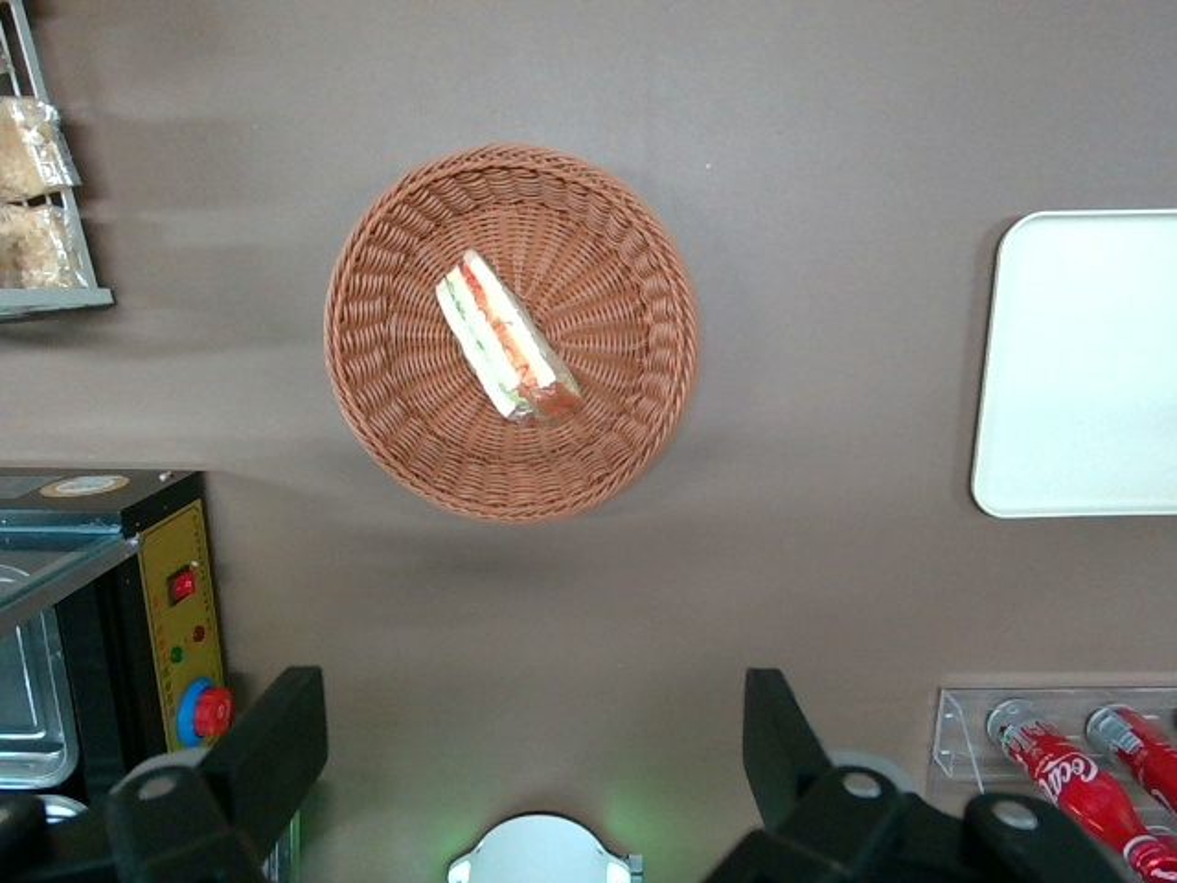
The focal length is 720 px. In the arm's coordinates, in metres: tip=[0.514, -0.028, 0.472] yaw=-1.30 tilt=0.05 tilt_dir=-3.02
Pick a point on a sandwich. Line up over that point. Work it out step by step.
Sandwich: at (506, 341)
Where the gripper would land: (579, 401)
Error right in the picture ~ -0.049 m
Error up in the picture ~ 0.055 m
Picture right, in the arm's axes = (cos(yaw), sin(yaw)) = (cos(-1.30), sin(-1.30)) = (0.267, -0.964)
Picture up, in the arm's axes = (-sin(yaw), cos(yaw)) = (0.964, 0.267)
Move = error right * picture right + error up * picture up = -0.049 * (0.267, -0.964) + 0.055 * (0.964, 0.267) = (0.040, 0.062) m
Goal = tip + move = (0.514, -0.028) + (0.040, 0.062) = (0.554, 0.034) m
Length of the move = sqrt(0.040**2 + 0.062**2) = 0.074 m
Lined up already (within 0.02 m)? 0.074 >= 0.02, so no
